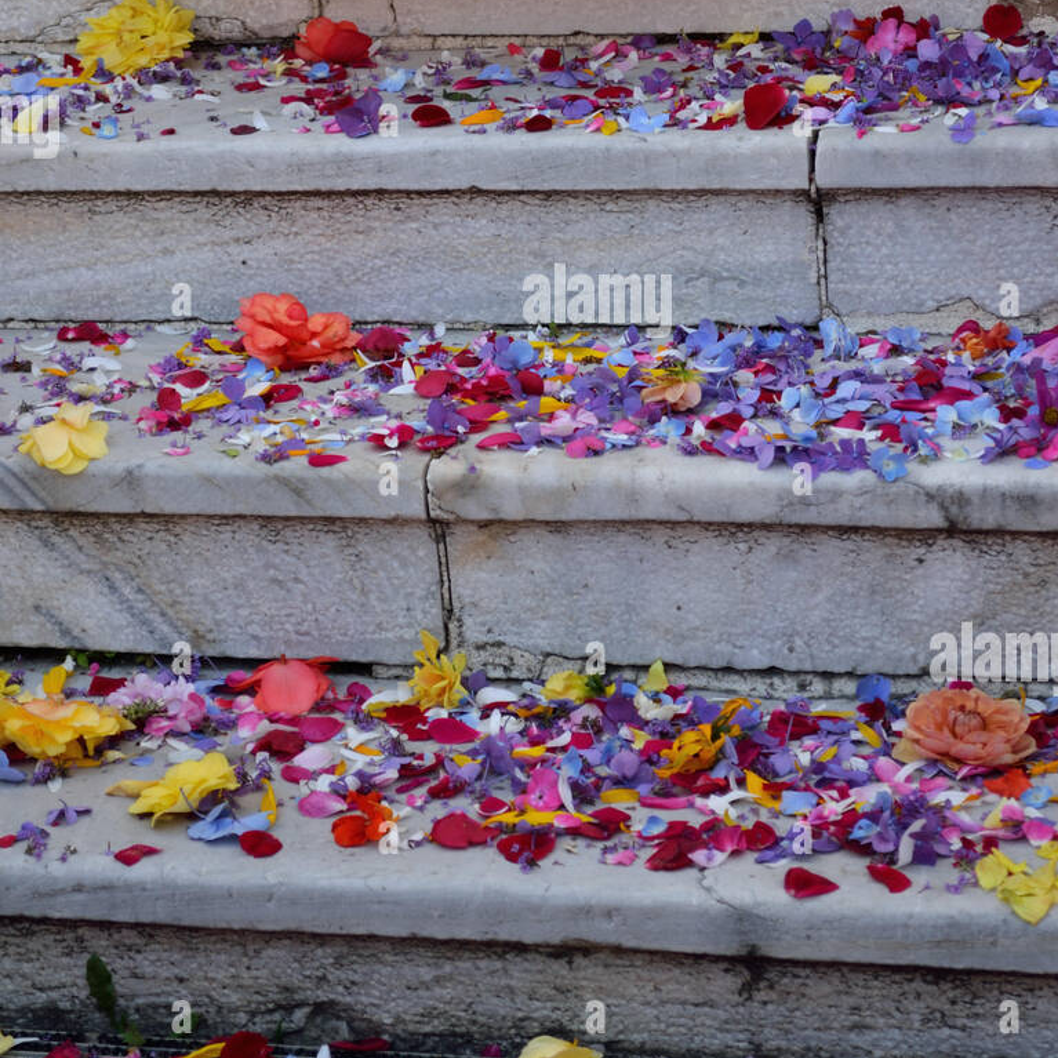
What is the true length of the yellow rose at <178, 786>, not its size in pixels? Tell me briefly. -> Roughly 0.11 m.
What's the depth of the yellow rose at <178, 786> in this frame? Answer in a sentence. -> It's roughly 2.29 m from the lens.
